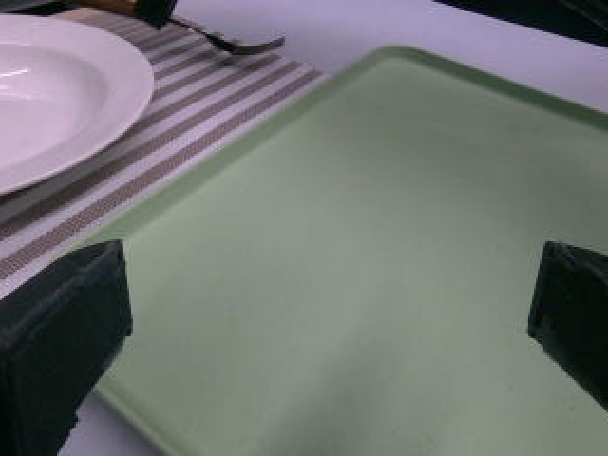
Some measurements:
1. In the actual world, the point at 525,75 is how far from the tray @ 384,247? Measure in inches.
11.8
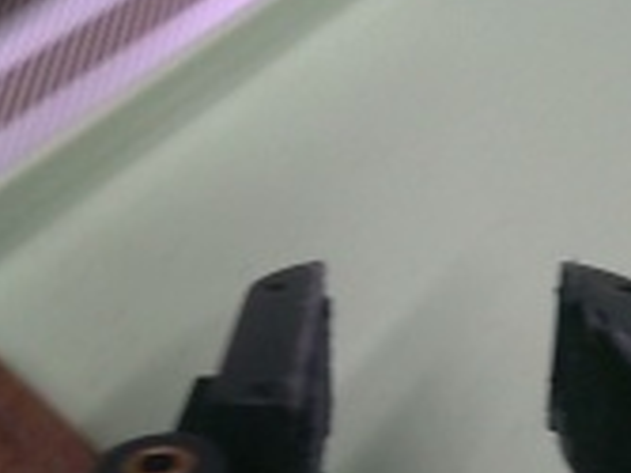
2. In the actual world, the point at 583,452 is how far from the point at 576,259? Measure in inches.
3.1
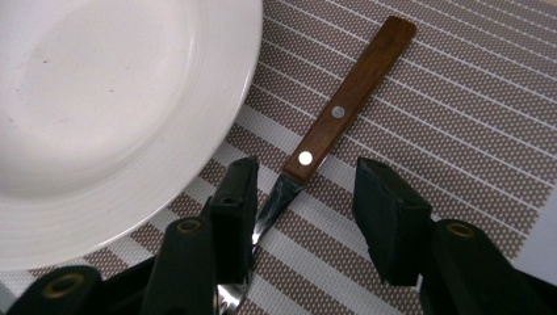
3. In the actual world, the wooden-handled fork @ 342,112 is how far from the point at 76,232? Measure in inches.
5.1
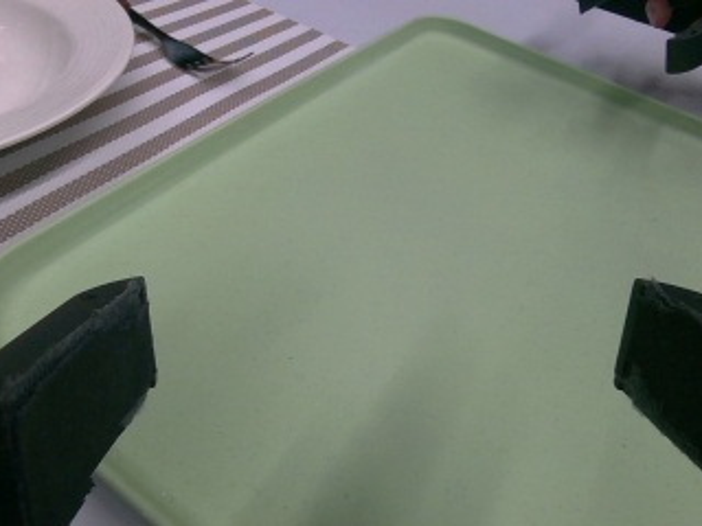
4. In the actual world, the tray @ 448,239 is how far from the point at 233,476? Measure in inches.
5.4
